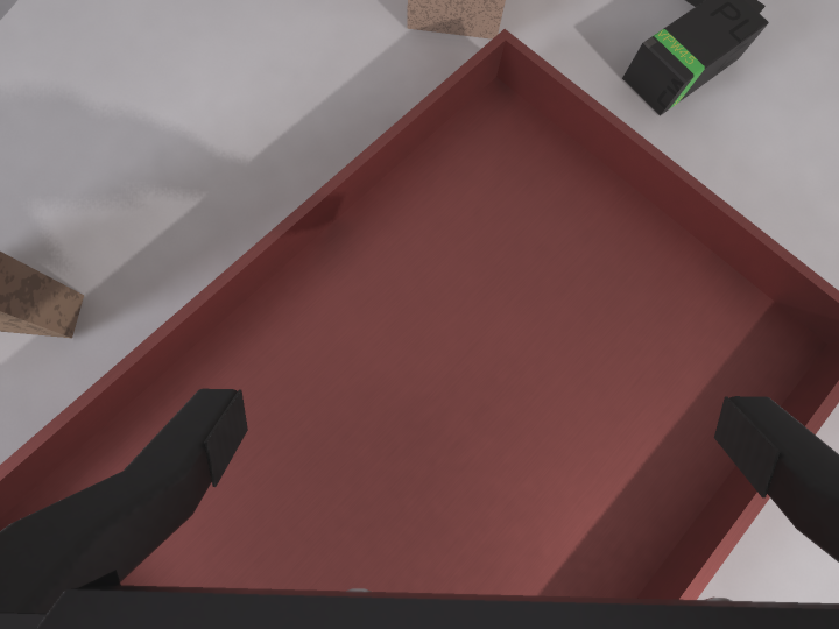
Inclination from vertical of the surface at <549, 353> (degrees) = 90°
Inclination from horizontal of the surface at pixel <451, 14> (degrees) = 90°
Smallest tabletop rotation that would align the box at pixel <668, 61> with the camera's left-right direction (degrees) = 38°
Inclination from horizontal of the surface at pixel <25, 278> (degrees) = 90°
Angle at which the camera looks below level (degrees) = 74°
